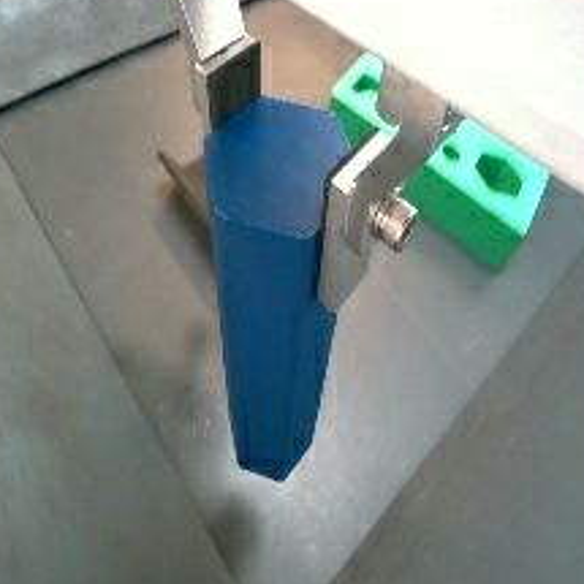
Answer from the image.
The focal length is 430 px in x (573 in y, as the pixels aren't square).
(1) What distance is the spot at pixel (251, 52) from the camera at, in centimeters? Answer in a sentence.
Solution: In this image, the depth of the spot at pixel (251, 52) is roughly 13.7 cm.
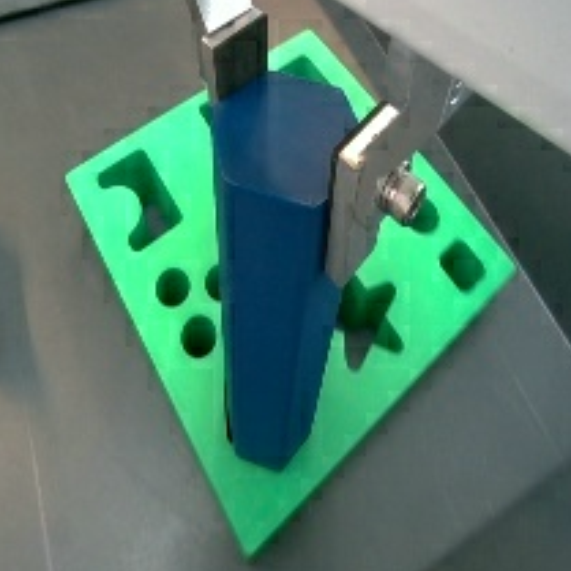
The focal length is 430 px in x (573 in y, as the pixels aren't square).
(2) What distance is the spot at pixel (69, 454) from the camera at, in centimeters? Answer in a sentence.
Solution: In this image, the depth of the spot at pixel (69, 454) is roughly 27.5 cm.
